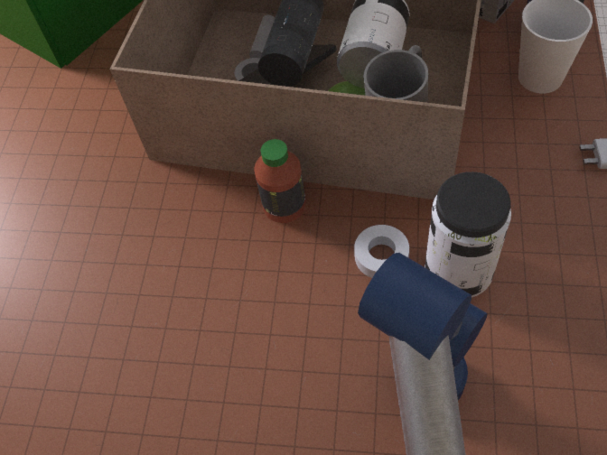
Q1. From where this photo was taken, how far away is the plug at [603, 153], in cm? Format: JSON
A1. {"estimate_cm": 87.7}

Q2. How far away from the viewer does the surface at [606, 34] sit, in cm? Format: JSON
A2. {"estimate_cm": 190.6}

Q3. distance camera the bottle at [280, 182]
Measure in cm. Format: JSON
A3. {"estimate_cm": 81.2}

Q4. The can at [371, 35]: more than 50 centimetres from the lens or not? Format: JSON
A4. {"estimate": true}

